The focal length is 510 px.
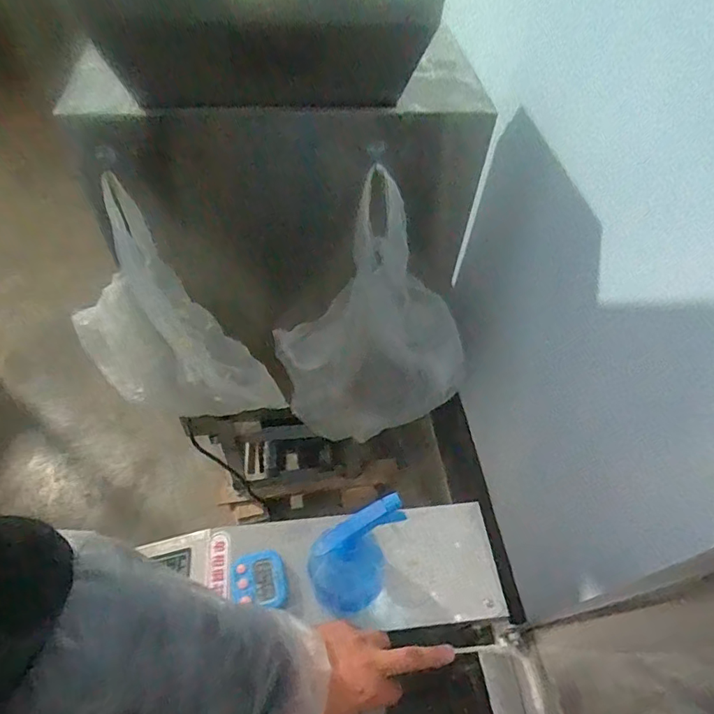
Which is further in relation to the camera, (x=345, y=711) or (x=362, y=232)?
(x=362, y=232)

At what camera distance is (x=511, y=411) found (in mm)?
1055

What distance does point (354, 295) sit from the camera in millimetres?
890

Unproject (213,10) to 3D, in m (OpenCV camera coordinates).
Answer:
(-0.104, -0.251, 0.368)

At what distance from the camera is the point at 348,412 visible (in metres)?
1.012

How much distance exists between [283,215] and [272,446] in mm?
776

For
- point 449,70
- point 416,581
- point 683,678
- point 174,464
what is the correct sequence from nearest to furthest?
point 683,678 < point 416,581 < point 449,70 < point 174,464

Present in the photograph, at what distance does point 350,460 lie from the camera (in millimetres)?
1520

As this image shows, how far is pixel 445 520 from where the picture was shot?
0.659 m

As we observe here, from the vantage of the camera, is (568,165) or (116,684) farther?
(568,165)

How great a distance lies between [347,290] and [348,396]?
218mm

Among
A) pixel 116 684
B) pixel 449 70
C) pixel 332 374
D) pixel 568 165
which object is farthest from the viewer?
pixel 332 374

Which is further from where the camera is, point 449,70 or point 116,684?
point 449,70

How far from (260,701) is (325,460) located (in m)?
1.104

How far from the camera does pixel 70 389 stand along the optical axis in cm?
179.2

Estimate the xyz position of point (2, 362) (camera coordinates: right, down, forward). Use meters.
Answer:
(-1.322, 0.022, 1.892)

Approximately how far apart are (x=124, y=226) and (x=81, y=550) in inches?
22.89

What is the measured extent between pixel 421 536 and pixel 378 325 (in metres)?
0.391

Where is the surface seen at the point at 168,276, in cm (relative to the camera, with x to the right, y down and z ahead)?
(-32.2, -13.8, 86.8)

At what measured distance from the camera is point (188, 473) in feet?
5.379

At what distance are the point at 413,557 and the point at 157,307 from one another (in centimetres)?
53.8

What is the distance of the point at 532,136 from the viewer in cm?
103.1

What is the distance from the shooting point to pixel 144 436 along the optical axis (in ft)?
5.525
